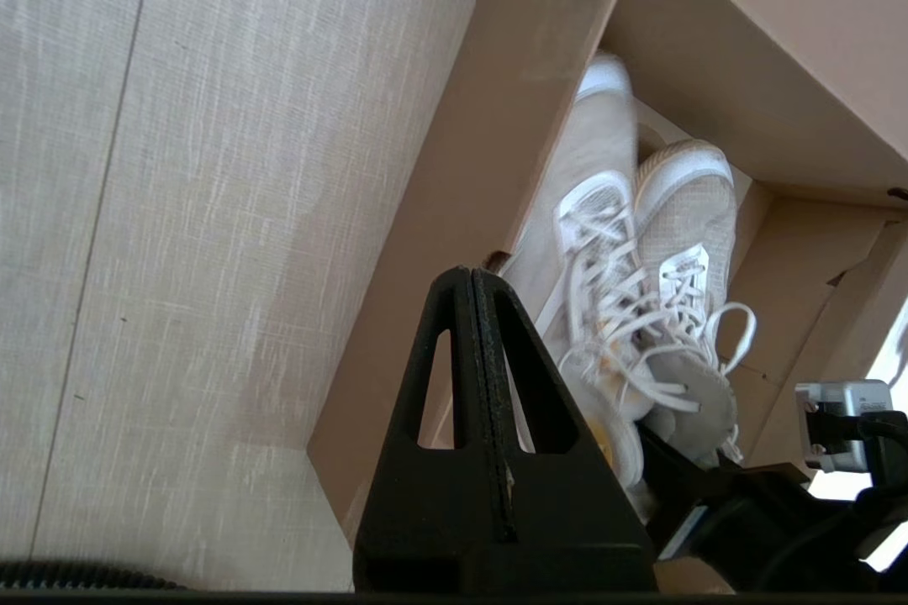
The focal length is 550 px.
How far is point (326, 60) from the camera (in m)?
0.29
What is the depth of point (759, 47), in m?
0.26
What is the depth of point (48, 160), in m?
0.25
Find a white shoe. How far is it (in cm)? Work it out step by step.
Position in the image: (685, 198)
Edge pixels: (689, 141), (704, 464)
Size in the image = √((704 − 689)² + (464 − 141)²) = 323 px
Actual size ≈ 20.1 cm
Distance = focal length × actual size ÷ size in the image = 550 × 20.1 ÷ 323 = 34.2 cm
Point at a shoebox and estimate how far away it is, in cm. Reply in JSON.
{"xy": [805, 81], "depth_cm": 27.6}
